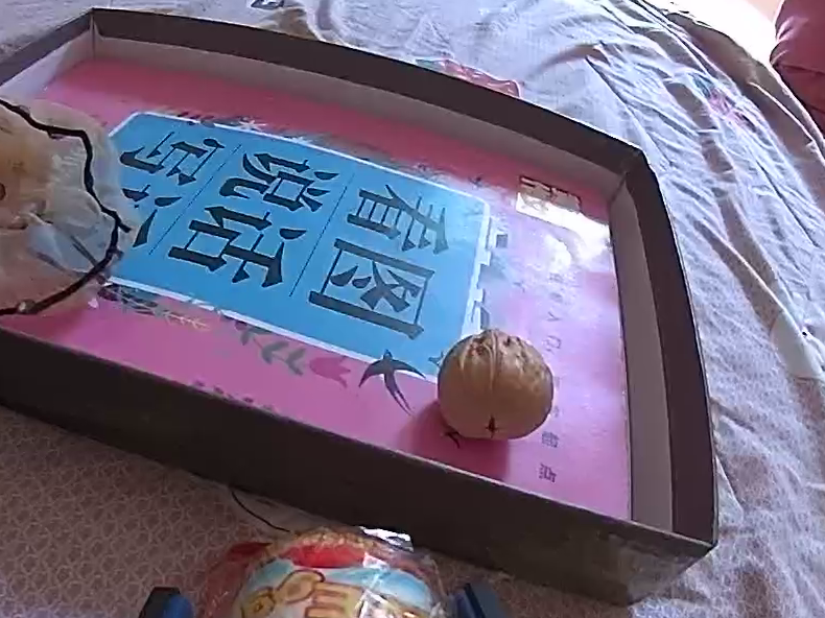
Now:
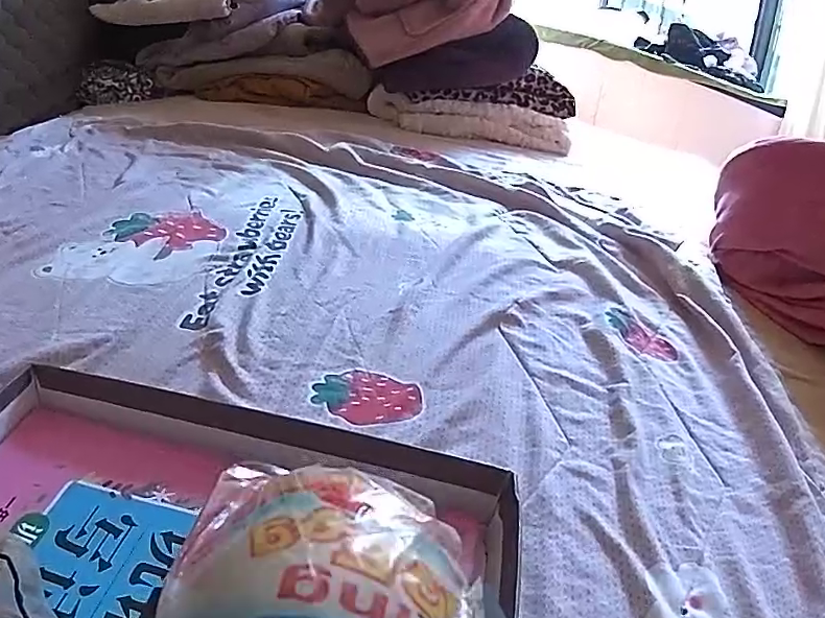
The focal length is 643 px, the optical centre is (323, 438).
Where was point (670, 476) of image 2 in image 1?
[769, 217]
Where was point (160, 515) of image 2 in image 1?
[251, 140]
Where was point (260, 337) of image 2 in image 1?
[343, 20]
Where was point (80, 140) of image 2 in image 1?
out of view
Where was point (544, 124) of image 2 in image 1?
out of view
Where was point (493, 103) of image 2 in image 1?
out of view
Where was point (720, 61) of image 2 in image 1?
out of view
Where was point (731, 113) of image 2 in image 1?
out of view
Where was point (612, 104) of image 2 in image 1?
out of view
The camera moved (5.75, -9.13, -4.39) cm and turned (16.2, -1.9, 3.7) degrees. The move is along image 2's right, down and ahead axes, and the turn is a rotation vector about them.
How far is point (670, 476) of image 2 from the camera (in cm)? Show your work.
Match in image 1: (769, 217)
Lens distortion: too large to triangulate
Estimated depth ≈ 38.5 cm
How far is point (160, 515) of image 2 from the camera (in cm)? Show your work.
Match in image 1: (251, 140)
Lens distortion: too large to triangulate
Estimated depth ≈ 32.9 cm
